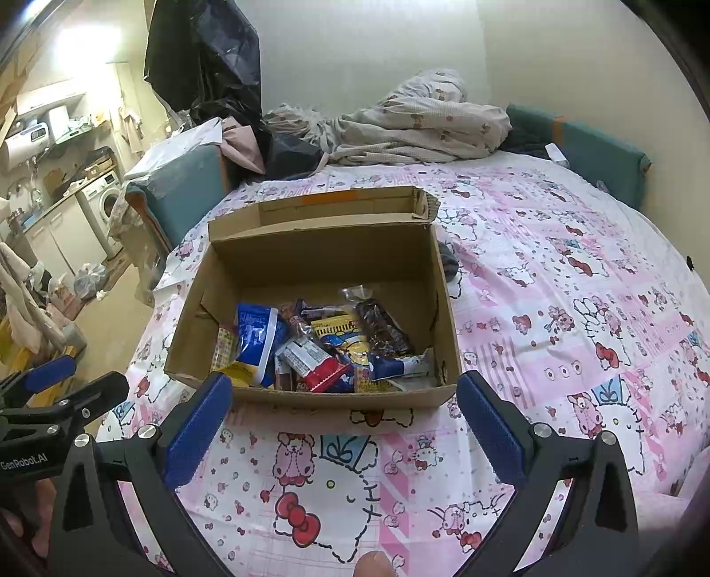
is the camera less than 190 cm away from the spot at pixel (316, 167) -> Yes
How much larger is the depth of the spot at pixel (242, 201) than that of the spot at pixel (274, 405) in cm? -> 49.4 cm
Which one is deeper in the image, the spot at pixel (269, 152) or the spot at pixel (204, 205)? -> The spot at pixel (269, 152)
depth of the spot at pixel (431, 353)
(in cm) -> 27.9 cm
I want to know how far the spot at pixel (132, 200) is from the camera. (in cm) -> 45.7 cm
